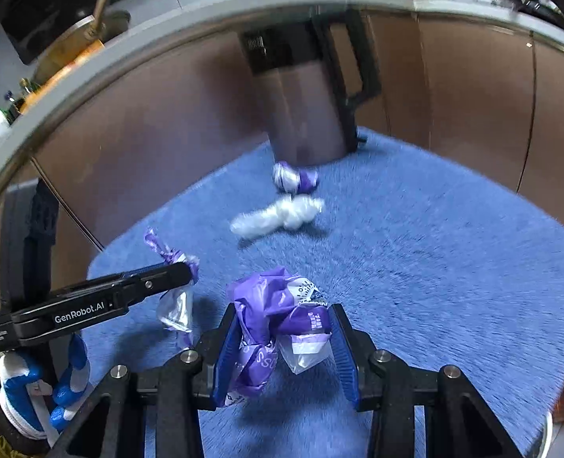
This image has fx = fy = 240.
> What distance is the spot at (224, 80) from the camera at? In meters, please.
0.397
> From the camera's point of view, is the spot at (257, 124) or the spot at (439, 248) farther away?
spot at (257, 124)
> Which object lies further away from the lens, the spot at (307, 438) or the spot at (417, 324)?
spot at (417, 324)
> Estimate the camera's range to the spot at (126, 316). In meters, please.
0.259
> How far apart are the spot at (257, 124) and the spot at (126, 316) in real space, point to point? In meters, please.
0.431
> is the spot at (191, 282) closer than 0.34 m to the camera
yes
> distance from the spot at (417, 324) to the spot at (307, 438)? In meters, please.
0.121
